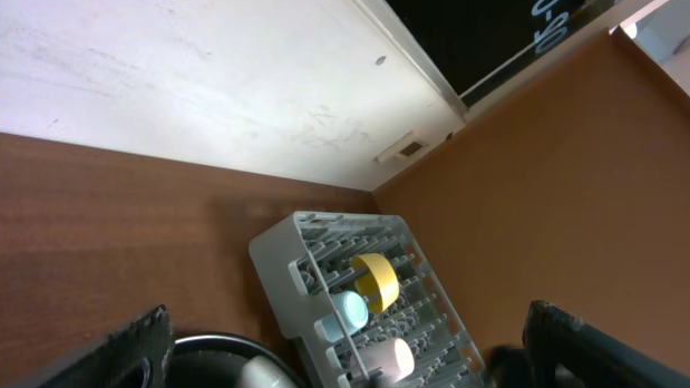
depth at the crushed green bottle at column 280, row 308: No crushed green bottle in this image.
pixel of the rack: column 285, row 251
